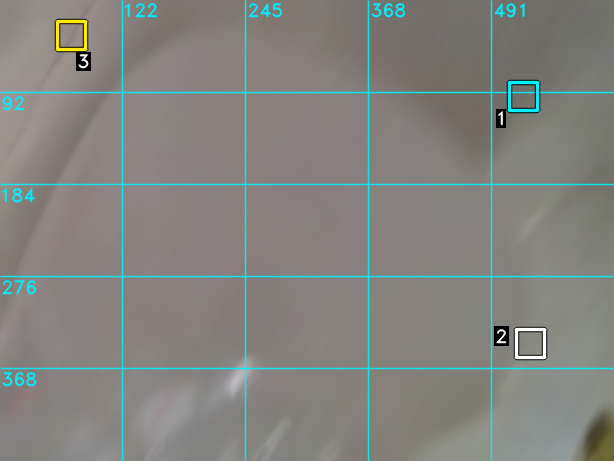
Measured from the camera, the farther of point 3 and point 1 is point 3.
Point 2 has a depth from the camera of 13.9 cm.
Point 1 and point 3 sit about 8.1 cm from each other.
